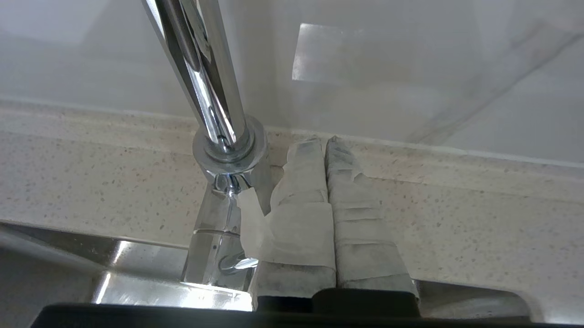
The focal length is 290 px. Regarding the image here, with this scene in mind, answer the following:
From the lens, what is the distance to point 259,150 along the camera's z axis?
185 millimetres

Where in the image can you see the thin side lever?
[237,263]

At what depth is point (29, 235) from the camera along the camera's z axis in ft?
0.91

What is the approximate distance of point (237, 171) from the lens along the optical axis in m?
0.18
